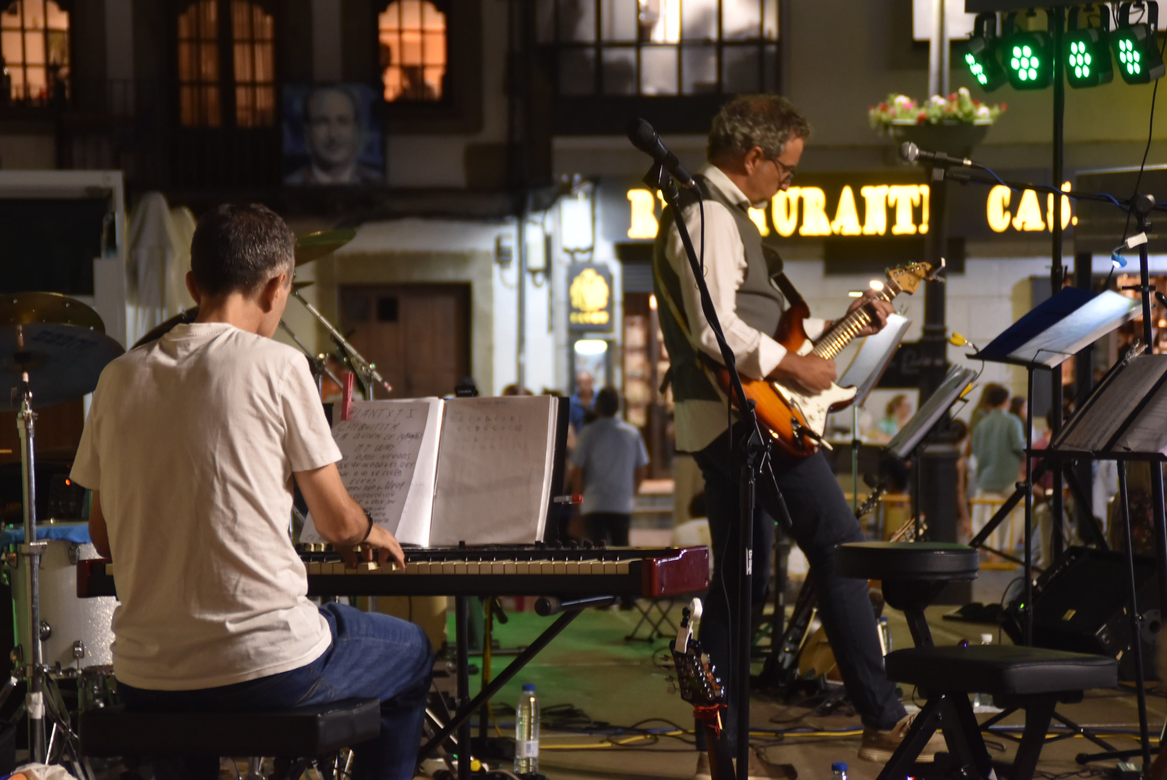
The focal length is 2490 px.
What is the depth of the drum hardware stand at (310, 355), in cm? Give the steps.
Edges: (280, 319), (340, 388)
Physical size across the line of sight ≈ 29.1 cm
Size in the image = √((340 − 280)² + (388 − 319)²) = 91 px
Distance = focal length × physical size ÷ size in the image = 2490 × 29.1 ÷ 91 = 796.3 cm
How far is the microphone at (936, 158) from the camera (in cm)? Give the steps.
Edges: (901, 144), (983, 168)
Physical size across the line of sight ≈ 25.1 cm
Size in the image = √((983 − 901)² + (168 − 144)²) = 85 px
Distance = focal length × physical size ÷ size in the image = 2490 × 25.1 ÷ 85 = 735.3 cm
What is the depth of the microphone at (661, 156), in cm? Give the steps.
Edges: (633, 118), (688, 187)
Physical size across the line of sight ≈ 18.8 cm
Size in the image = √((688 − 633)² + (187 − 118)²) = 88 px
Distance = focal length × physical size ÷ size in the image = 2490 × 18.8 ÷ 88 = 532.0 cm
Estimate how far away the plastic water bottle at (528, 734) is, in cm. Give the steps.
Edges: (528, 683), (525, 774)
Physical size across the line of sight ≈ 26.8 cm
Size in the image = √((528 − 525)² + (774 − 683)²) = 91 px
Distance = focal length × physical size ÷ size in the image = 2490 × 26.8 ÷ 91 = 733.3 cm
